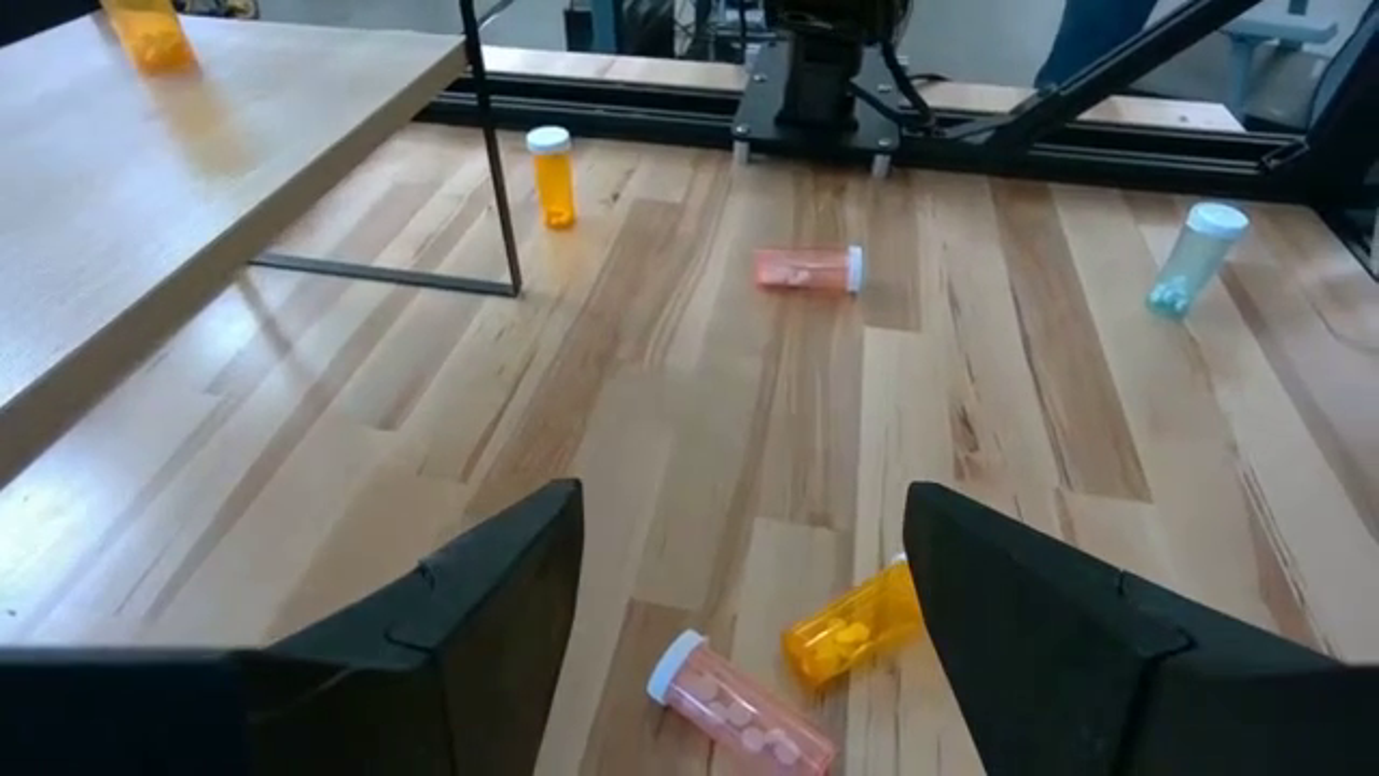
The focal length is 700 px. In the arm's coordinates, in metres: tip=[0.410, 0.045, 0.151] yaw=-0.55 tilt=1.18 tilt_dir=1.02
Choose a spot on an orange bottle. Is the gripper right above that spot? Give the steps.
Orange bottle: pixel (856, 621)
Spot straight below the gripper: below the image
Error right in the image ≈ 0.050 m
Error up in the image ≈ 0.068 m
Image right, in the arm's axes = (cos(yaw), sin(yaw)) = (cos(-0.55), sin(-0.55)) = (0.853, -0.523)
Image up, in the arm's axes = (-sin(yaw), cos(yaw)) = (0.523, 0.853)
Move = error right · image right + error up · image up = 0.050 · (0.853, -0.523) + 0.068 · (0.523, 0.853) = (0.078, 0.032) m
New position = tip + move = (0.410, 0.045) + (0.078, 0.032) = (0.488, 0.077) m
Distance to move = √(0.078² + 0.032²) = 0.084 m
Lined up (within 0.02 m)? 0.084 ≥ 0.02, so no
